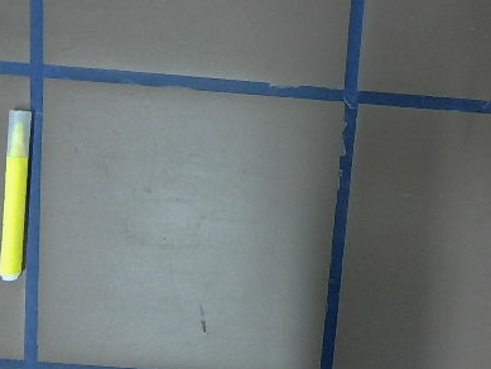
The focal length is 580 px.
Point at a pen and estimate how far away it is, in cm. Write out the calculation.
Position in the image: (11, 257)
Opposite edges: (10, 280), (19, 112)
Apparent size = √((19 − 10)² + (280 − 112)²) = 168 px
Physical size ≈ 13.3 cm
Distance = focal length × physical size / apparent size = 580 × 13.3 / 168 = 45.9 cm
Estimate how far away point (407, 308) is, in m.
0.48
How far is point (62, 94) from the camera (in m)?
0.45
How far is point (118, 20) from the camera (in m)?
0.44
